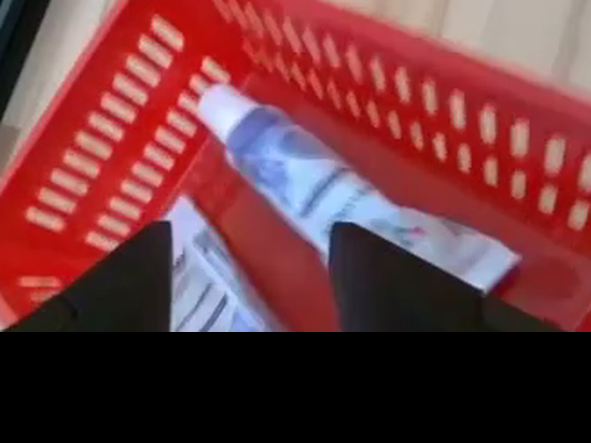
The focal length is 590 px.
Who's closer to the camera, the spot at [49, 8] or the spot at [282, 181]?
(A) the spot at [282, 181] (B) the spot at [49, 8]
A
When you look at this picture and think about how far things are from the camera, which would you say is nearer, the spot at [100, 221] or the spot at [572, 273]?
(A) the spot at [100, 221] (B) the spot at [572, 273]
B
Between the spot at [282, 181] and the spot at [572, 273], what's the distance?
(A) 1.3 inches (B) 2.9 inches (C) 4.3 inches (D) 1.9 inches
B
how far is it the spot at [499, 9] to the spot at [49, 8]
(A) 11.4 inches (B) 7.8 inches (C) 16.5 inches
B
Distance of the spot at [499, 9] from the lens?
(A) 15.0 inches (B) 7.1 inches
B
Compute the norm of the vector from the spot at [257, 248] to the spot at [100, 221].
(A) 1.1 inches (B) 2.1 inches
B
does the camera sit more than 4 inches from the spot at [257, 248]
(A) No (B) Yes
B
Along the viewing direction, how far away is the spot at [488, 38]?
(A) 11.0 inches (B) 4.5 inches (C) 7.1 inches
C
